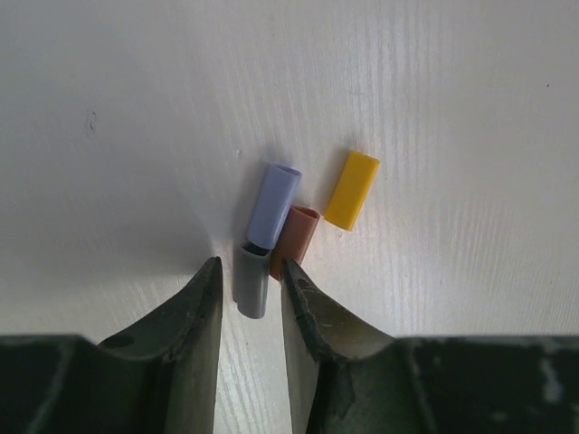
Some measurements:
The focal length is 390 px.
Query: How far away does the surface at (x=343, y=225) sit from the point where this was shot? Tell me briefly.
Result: 0.160 m or so.
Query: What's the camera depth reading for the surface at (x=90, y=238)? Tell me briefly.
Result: The depth is 0.120 m.
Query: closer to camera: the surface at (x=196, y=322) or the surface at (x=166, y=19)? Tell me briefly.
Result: The surface at (x=196, y=322), it seems.
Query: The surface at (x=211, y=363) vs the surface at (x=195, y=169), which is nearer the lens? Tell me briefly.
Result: It looks like the surface at (x=211, y=363) is nearer.
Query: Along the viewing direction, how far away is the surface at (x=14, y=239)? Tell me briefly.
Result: The surface at (x=14, y=239) sits about 0.109 m away.
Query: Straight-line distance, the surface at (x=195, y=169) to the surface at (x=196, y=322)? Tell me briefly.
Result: I'd say 0.060 m.
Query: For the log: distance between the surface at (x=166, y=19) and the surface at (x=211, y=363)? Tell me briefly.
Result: That's roughly 0.096 m.
